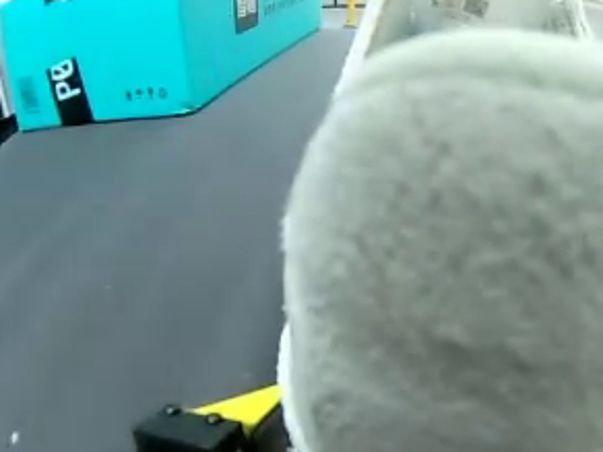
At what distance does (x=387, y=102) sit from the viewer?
0.044 meters

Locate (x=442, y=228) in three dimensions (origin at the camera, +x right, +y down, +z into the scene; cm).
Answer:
(1.5, 0.0, 4.3)

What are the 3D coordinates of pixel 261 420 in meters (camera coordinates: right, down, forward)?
(-0.011, 0.040, 0.085)

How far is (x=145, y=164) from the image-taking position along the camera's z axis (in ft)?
0.993

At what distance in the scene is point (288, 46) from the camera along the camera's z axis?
55.2cm

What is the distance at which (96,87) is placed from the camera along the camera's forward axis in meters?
0.384

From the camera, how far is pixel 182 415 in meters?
0.080

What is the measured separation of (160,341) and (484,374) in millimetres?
145

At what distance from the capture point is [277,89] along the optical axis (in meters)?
0.399

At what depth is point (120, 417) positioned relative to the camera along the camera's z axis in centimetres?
13.7

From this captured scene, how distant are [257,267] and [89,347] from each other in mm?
85

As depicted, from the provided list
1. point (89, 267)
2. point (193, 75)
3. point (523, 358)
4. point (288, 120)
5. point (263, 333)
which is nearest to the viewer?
point (523, 358)

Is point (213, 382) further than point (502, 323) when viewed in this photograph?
Yes

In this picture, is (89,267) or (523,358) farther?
(89,267)

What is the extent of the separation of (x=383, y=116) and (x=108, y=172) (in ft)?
0.996

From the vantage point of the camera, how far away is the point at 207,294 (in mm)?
182

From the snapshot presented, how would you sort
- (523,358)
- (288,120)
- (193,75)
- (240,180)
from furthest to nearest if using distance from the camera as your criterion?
(193,75)
(288,120)
(240,180)
(523,358)

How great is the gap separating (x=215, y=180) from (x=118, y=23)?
206mm

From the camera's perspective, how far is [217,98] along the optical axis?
15.95 inches

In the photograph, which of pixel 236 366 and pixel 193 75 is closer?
pixel 236 366

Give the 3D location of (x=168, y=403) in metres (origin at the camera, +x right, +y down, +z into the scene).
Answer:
(-0.051, 0.059, 0.140)
